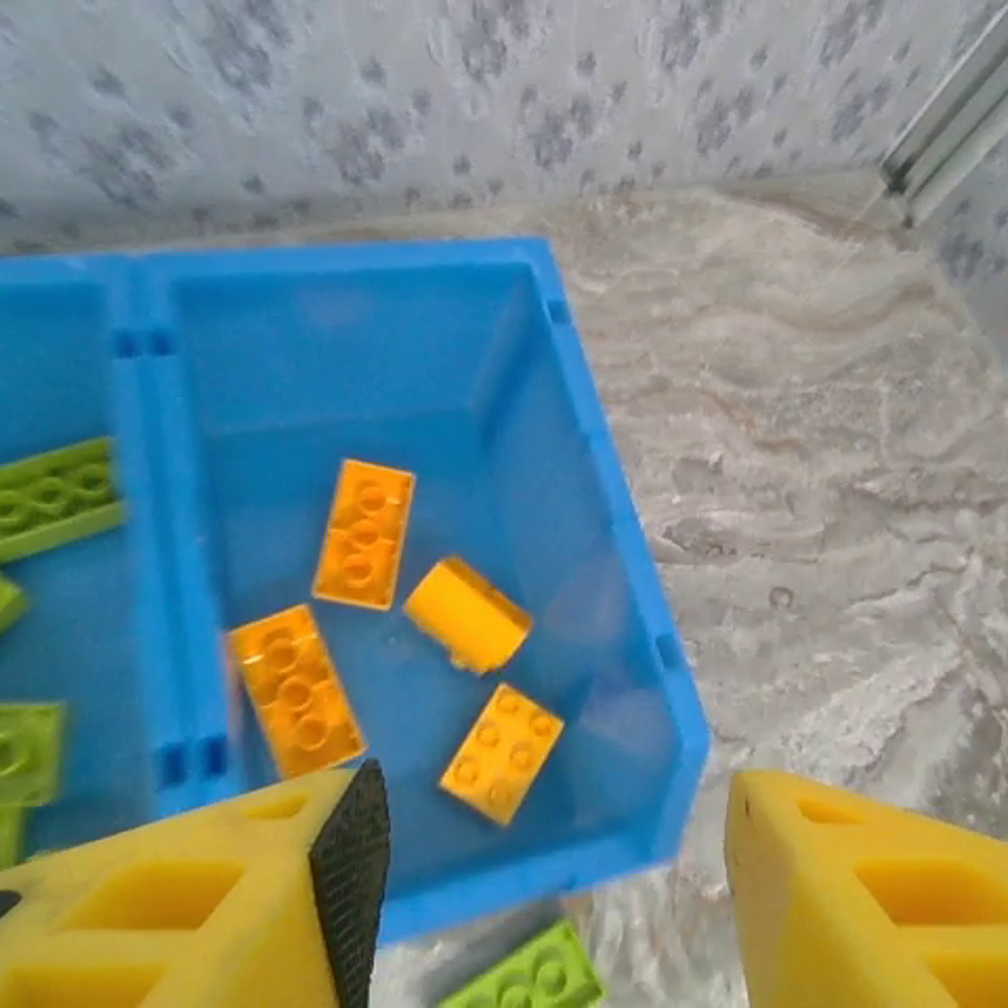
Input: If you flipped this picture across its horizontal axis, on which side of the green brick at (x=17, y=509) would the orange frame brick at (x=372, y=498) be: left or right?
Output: right
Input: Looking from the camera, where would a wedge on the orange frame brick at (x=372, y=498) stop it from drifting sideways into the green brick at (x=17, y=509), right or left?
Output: left
